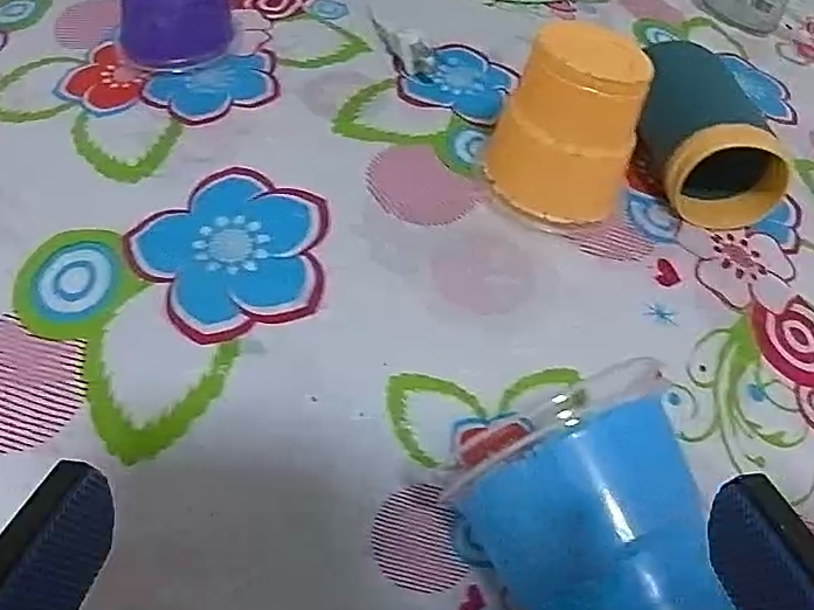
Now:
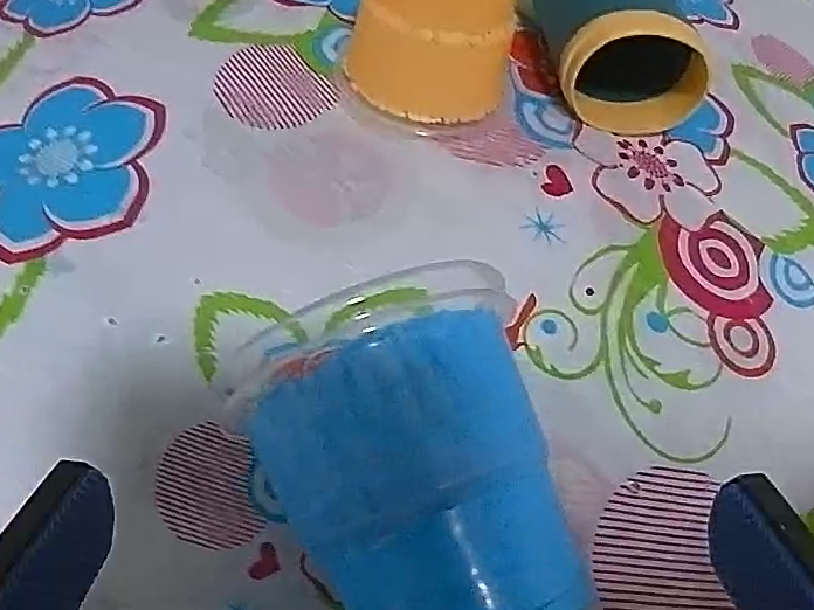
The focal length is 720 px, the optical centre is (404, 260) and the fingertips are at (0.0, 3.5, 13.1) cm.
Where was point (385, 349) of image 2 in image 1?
[584, 438]
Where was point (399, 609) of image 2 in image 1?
out of view
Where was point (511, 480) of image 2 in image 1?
[679, 533]
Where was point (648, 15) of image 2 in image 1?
[742, 129]
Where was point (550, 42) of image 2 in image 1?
[652, 148]
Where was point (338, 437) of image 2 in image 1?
[548, 507]
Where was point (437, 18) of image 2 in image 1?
[581, 136]
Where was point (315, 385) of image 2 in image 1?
[528, 466]
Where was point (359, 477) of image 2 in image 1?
[566, 537]
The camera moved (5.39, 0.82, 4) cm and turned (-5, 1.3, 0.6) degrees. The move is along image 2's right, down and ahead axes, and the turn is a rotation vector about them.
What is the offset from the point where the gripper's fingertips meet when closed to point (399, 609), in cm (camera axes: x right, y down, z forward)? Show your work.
Match in image 1: out of view, so can't triangulate
Estimated depth ≈ 13.3 cm
Right of the camera ≈ -0.1 cm
Down from the camera ≈ 7.0 cm
Offset = (right, down, depth) − fingertips = (-0.1, 7.0, 13.3) − (0.0, 3.5, 13.1) = (-0.1, 3.5, 0.2) cm
If I closed now, would that point be between the fingertips? no
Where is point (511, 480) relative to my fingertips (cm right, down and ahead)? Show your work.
Match in image 1: (679, 533)
Lens distortion: too large to triangulate
Estimated depth ≈ 13.7 cm
Right of the camera ≈ 2.1 cm
Down from the camera ≈ 4.4 cm
Offset = (right, down, depth) − fingertips = (2.1, 4.4, 13.7) − (0.0, 3.5, 13.1) = (2.1, 0.9, 0.6) cm
If I closed now, would that point be between the fingertips? maybe
